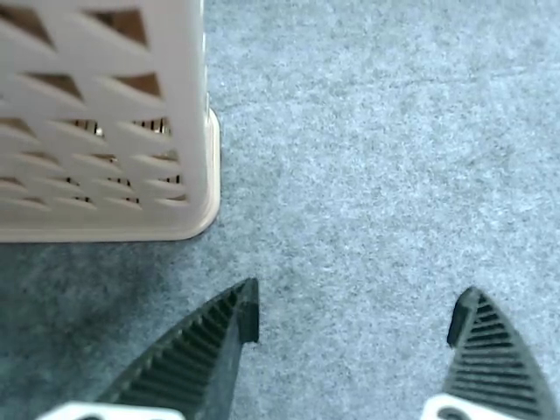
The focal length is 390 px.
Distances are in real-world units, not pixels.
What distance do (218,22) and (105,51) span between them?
6.34 inches

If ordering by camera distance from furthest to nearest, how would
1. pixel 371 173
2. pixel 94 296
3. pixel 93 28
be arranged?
pixel 371 173 > pixel 94 296 > pixel 93 28

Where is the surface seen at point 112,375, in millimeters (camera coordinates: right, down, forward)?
(-65, 61, 146)

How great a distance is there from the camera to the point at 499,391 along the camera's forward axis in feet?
0.26

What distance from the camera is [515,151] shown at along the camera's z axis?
214 millimetres

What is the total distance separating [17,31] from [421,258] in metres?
0.17

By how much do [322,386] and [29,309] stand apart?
116 millimetres

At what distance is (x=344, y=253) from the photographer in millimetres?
177

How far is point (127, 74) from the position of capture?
0.08m

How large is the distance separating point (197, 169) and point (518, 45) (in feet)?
0.75

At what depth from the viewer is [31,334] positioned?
5.75 inches

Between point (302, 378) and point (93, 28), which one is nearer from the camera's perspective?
point (93, 28)

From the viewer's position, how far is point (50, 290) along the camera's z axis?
0.15 metres

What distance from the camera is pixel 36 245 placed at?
6.22 inches

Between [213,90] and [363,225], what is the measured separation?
0.328 ft

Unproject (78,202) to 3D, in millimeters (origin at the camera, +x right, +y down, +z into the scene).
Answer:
(-71, -3, 133)

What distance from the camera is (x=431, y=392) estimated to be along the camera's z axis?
0.529 ft

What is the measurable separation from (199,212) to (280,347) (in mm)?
63

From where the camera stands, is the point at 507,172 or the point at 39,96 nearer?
the point at 39,96

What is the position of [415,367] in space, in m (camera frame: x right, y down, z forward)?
(0.052, 0.065, 0.164)

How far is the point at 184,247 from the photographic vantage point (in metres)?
0.17

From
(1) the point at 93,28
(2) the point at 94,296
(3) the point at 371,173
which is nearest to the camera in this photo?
(1) the point at 93,28

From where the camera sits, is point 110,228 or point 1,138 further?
point 110,228
